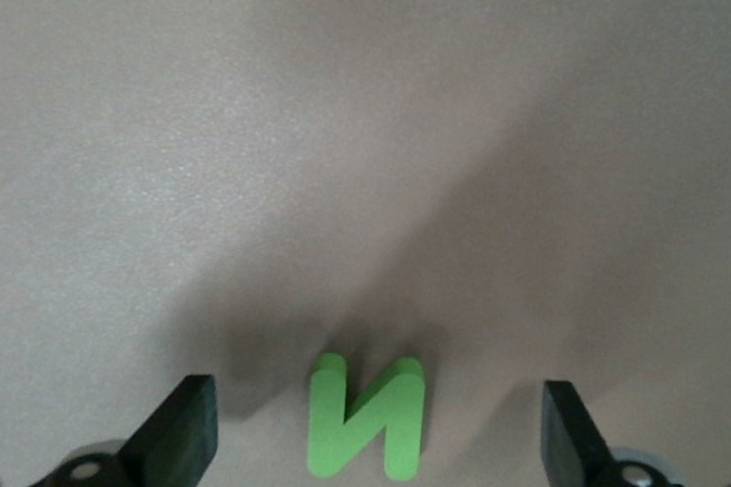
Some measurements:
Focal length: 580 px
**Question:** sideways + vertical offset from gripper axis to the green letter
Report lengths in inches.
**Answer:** Right: 0.1 in / up: 0.3 in

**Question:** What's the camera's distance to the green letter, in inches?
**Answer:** 5.9 in

